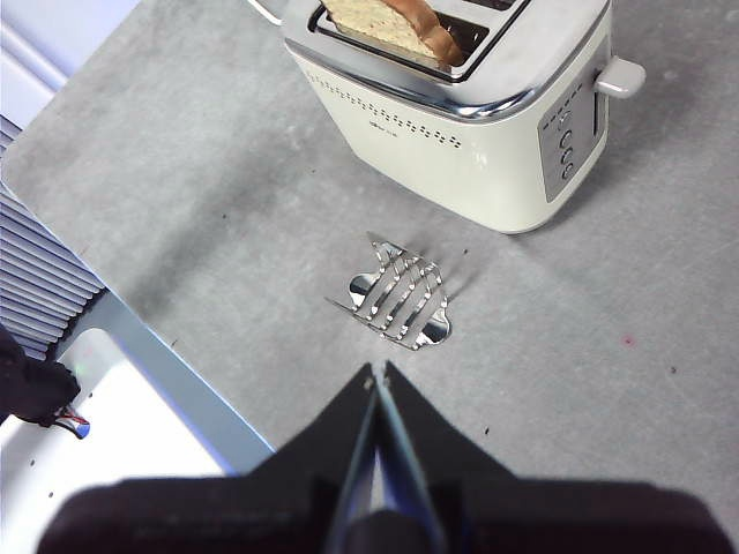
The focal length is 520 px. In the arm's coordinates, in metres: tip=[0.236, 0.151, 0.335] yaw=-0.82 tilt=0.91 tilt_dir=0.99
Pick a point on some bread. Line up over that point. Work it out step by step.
Bread: pixel (407, 28)
Where the gripper would land: (498, 512)
Offset right in the picture ≈ -0.014 m
Offset up in the picture ≈ 0.280 m
Picture right, in the arm's axes = (cos(yaw), sin(yaw)) = (cos(-0.82), sin(-0.82)) = (0.682, -0.731)
Picture up, in the arm's axes = (-sin(yaw), cos(yaw)) = (0.731, 0.682)
Move = offset right · picture right + offset up · picture up = -0.014 · (0.682, -0.731) + 0.280 · (0.731, 0.682) = (0.195, 0.201) m
Target = tip + move = (0.236, 0.151) + (0.195, 0.201) = (0.431, 0.352) m
Distance to move = √(0.195² + 0.201²) = 0.280 m
Lined up to begin with (within 0.02 m)? 0.280 ≥ 0.02, so no
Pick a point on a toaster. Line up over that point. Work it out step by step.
Toaster: pixel (493, 135)
Where the gripper would land: (498, 512)
Offset right in the picture ≈ 0.033 m
Offset up in the picture ≈ 0.211 m
Picture right, in the arm's axes = (cos(yaw), sin(yaw)) = (cos(-0.82), sin(-0.82)) = (0.682, -0.731)
Picture up, in the arm's axes = (-sin(yaw), cos(yaw)) = (0.731, 0.682)
Move = offset right · picture right + offset up · picture up = 0.033 · (0.682, -0.731) + 0.211 · (0.731, 0.682) = (0.177, 0.120) m
Target = tip + move = (0.236, 0.151) + (0.177, 0.120) = (0.413, 0.271) m
Distance to move = √(0.177² + 0.120²) = 0.214 m
Lined up to begin with (within 0.02 m)? 0.214 ≥ 0.02, so no
